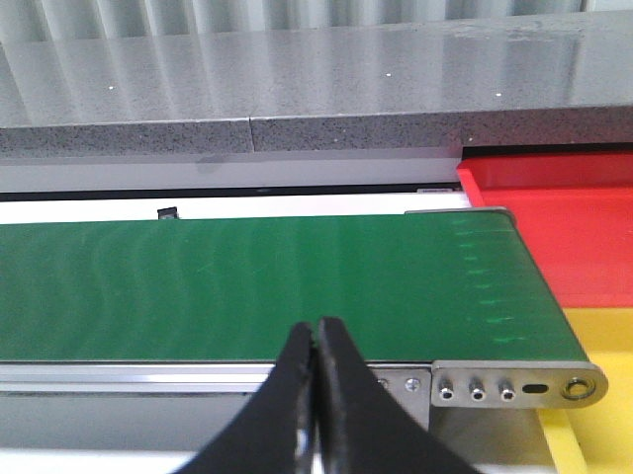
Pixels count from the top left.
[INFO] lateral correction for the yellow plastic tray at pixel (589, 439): Right
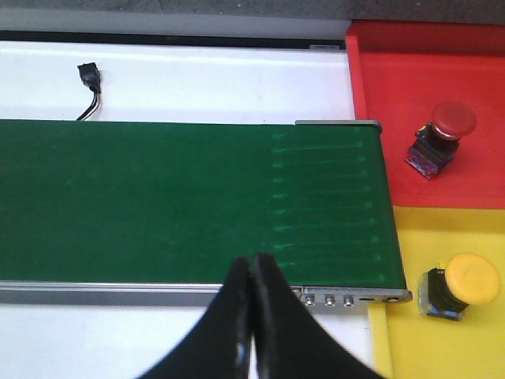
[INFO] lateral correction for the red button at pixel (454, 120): Right
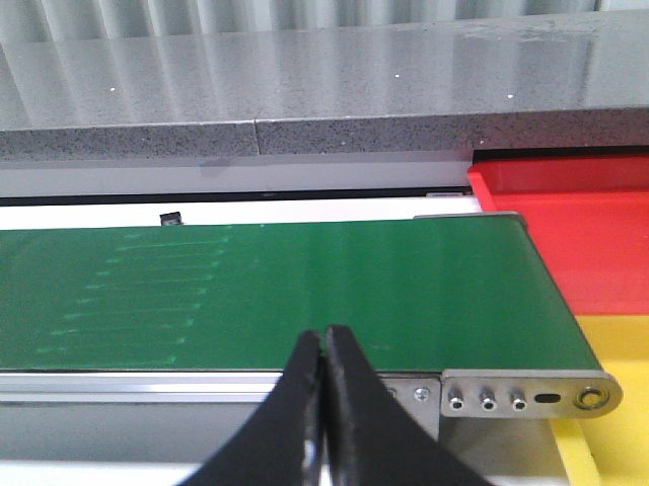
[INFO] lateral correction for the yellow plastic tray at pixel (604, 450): Right
